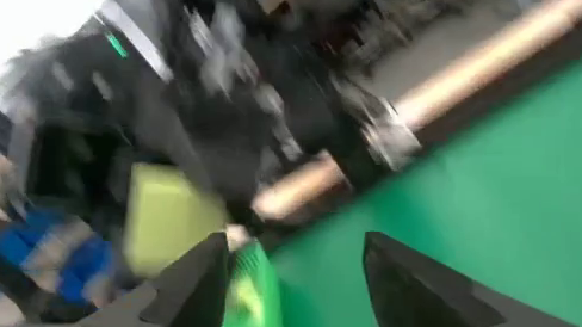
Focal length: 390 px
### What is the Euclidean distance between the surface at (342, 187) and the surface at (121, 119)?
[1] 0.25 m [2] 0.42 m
[2]

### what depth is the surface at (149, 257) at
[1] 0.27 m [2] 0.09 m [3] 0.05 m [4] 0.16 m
[4]

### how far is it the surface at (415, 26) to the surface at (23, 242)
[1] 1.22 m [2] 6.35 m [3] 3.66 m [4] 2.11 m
[3]

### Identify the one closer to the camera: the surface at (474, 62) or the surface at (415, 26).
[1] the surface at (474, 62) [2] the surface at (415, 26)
[1]

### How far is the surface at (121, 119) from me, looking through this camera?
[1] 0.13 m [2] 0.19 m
[2]

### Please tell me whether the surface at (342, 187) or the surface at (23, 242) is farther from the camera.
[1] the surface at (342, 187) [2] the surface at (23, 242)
[2]

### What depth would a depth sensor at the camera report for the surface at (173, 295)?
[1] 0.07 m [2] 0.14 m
[1]

